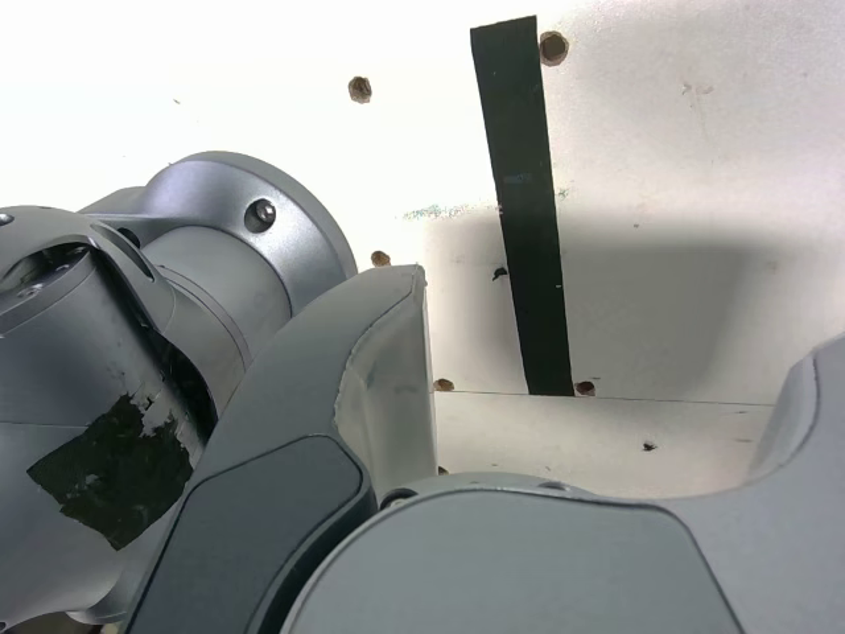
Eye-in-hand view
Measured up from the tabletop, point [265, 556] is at 14.8 centimeters.
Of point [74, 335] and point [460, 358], point [74, 335] is higher.
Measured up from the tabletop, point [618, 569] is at 14.3 centimeters.
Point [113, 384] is 10.0 centimeters above the tabletop.
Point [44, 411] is 11.5 centimeters above the tabletop.
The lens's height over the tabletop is 17.3 centimeters.
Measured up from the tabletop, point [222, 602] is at 15.4 centimeters.
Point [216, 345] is 6.5 centimeters above the tabletop.
